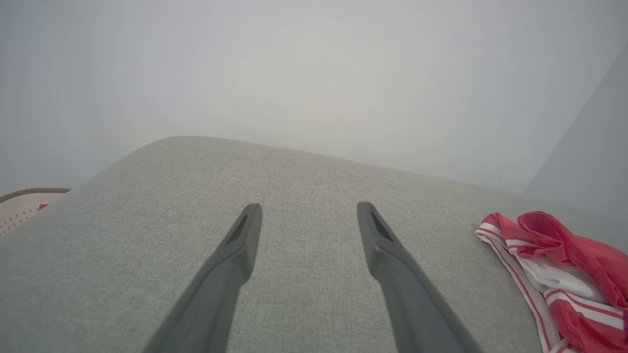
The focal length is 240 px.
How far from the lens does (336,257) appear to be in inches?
9.93

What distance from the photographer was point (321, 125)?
2.190ft

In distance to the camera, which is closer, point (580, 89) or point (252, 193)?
point (252, 193)

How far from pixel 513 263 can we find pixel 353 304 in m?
0.21

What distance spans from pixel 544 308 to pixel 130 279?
0.40 metres

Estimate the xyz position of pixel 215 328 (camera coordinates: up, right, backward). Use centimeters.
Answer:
(-4.2, -2.6, -6.1)

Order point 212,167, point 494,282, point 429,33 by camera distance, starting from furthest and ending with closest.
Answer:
point 429,33 > point 212,167 > point 494,282

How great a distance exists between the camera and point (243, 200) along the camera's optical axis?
31.2cm

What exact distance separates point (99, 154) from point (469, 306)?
1.00m

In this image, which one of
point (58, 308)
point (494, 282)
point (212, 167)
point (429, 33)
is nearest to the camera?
point (58, 308)

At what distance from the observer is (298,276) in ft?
0.75

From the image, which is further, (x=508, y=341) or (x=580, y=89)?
(x=580, y=89)

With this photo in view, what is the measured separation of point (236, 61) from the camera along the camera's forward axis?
59.8 cm

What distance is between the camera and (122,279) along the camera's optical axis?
0.20 meters

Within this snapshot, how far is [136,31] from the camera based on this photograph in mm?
570

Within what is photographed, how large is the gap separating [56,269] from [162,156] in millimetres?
232

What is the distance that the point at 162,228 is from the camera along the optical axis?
0.26 meters

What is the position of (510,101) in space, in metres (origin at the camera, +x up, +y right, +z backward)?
(0.174, 0.510, -0.609)

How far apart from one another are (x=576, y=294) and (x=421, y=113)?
50.0cm

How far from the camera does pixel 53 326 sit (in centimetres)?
16.4

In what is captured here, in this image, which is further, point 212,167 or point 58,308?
point 212,167

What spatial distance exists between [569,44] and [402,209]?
62.8cm

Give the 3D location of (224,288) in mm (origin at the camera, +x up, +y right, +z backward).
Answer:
(-36, -26, -70)
